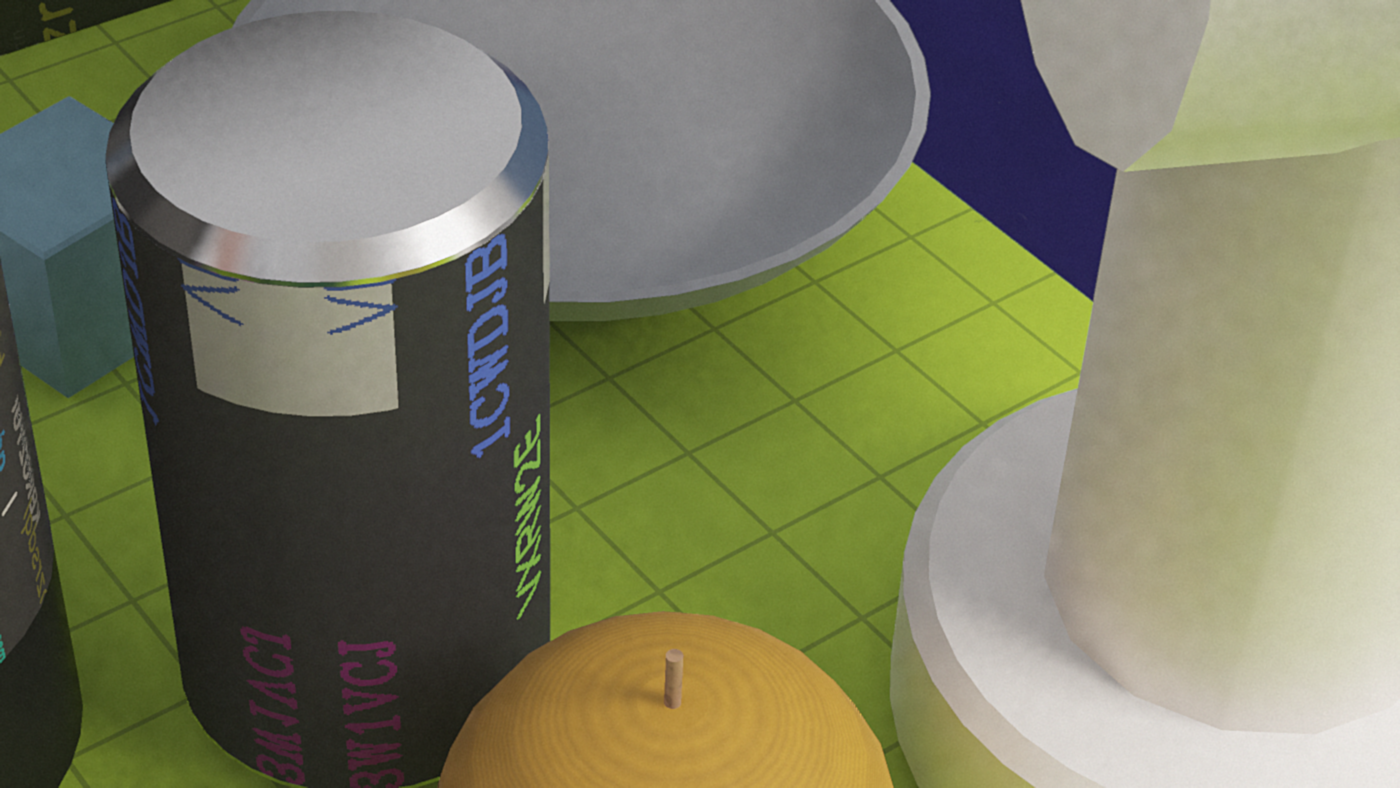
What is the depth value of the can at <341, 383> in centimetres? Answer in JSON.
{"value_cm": 37.8}

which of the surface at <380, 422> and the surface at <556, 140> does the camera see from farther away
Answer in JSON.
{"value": "surface at <556, 140>"}

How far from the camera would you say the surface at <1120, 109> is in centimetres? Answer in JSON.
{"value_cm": 33.7}

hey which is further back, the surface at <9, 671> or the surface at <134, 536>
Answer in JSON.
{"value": "surface at <134, 536>"}

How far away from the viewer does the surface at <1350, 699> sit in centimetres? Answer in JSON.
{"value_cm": 41.7}

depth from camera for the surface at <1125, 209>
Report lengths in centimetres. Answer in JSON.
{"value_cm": 38.3}

